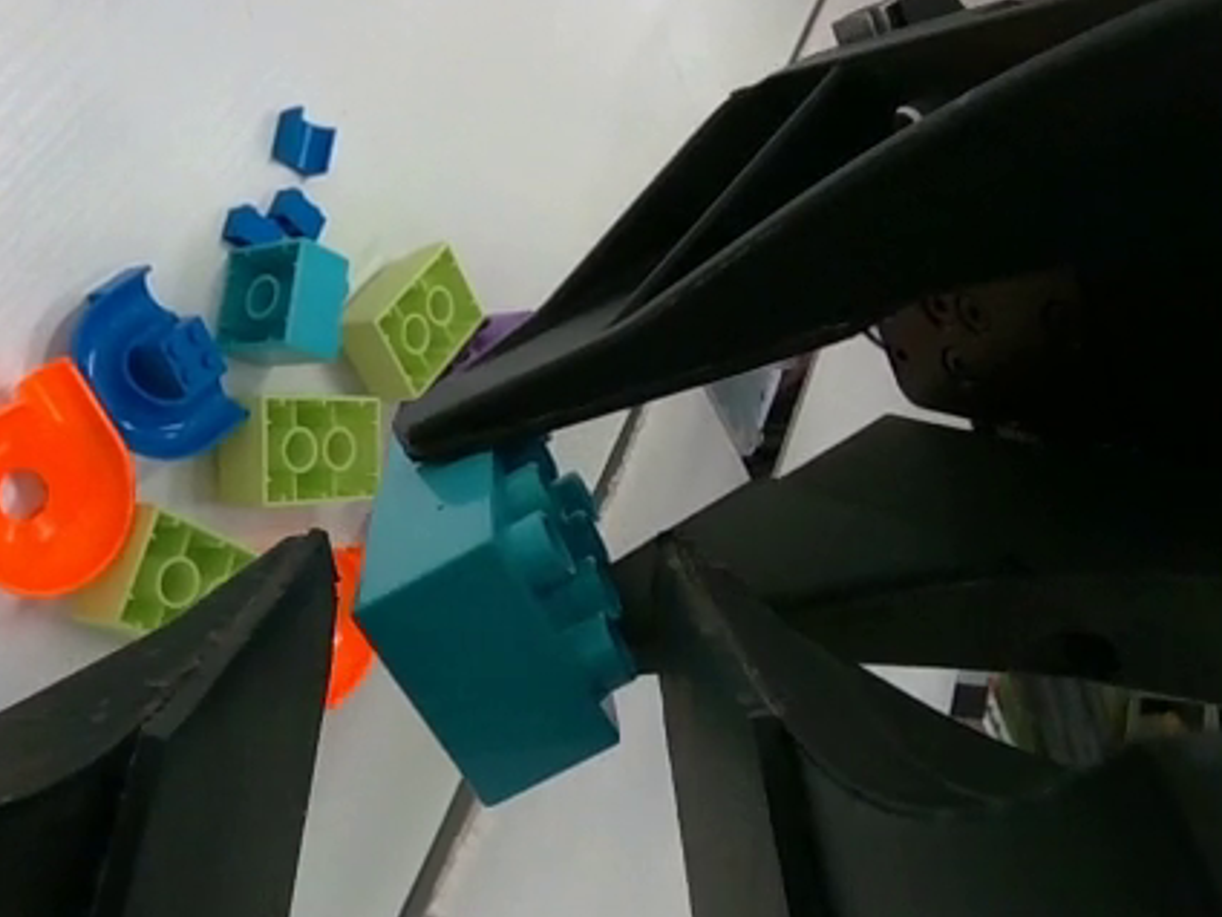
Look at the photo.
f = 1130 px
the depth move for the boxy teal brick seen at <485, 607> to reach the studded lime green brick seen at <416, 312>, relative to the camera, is farther
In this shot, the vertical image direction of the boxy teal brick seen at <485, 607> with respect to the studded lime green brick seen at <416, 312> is down.
